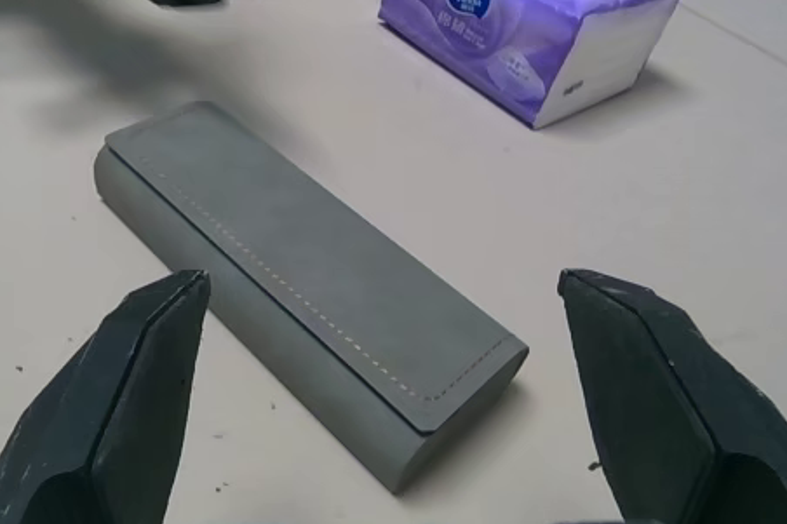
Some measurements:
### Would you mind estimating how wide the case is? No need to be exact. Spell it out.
fifty-six millimetres

